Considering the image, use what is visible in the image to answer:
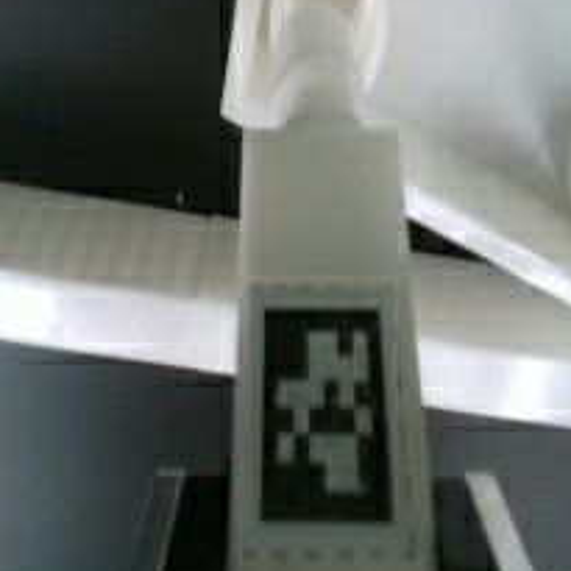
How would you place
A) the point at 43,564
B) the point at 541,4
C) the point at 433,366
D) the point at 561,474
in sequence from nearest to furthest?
the point at 541,4
the point at 433,366
the point at 561,474
the point at 43,564

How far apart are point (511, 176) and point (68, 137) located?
0.559 feet

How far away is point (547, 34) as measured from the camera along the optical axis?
0.148m

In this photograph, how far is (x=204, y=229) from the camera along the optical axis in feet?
0.587

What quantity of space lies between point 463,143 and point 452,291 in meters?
0.033

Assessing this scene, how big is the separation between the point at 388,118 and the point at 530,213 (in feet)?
0.181

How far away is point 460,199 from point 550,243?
35mm

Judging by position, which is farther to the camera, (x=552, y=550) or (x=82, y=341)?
(x=552, y=550)

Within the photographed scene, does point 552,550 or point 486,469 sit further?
point 552,550

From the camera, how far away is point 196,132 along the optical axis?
16.9cm

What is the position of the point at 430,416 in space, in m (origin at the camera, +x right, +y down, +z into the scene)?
(0.073, 0.037, 0.223)

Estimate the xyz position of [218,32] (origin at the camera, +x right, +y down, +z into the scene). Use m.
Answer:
(-0.023, -0.050, 0.154)

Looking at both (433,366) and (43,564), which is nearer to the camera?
(433,366)

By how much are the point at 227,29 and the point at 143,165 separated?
4.8cm

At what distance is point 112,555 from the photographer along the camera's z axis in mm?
282

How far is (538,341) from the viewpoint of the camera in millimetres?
167

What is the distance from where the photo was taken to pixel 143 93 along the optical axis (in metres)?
0.164

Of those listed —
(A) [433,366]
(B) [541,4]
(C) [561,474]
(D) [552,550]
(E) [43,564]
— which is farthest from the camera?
(E) [43,564]

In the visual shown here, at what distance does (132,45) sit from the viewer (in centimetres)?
15.7

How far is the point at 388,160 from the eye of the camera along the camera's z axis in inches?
3.10

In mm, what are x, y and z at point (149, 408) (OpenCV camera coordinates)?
(-70, 36, 229)

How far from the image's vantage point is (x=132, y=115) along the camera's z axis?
167mm

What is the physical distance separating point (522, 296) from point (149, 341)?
148 mm
